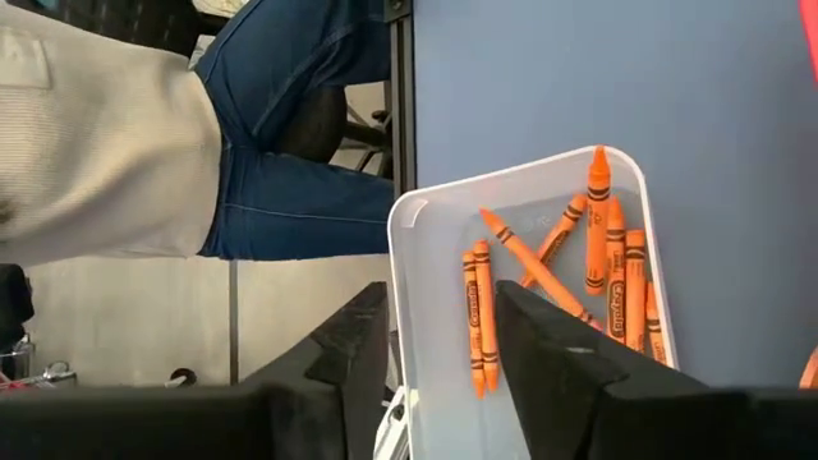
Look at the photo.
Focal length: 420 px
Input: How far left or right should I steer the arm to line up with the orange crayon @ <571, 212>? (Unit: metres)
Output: 0.079 metres to the right
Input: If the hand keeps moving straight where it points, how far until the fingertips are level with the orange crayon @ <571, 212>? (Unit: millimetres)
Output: About 120 millimetres
